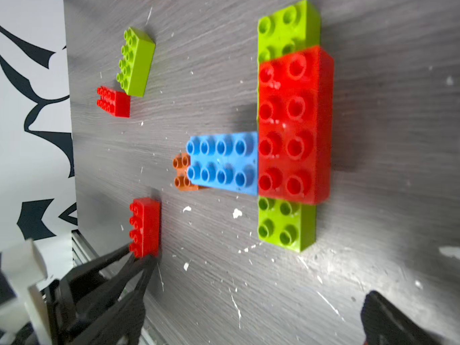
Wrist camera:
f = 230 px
<question>Tell me the along-axis distance from the gripper's tips to the blue brick @ [222, 167]. A rough figure will do. Say it as you would aloud.</question>
<answer>Six centimetres</answer>
<question>How far away from the fingertips is the lime green brick @ [287, 219]? A rough figure will do. Say it as you would aloud.</question>
<answer>Five centimetres</answer>
<question>am I lined up on the blue brick @ [222, 167] to within 2 centimetres
Return a boolean.</question>
<answer>False</answer>
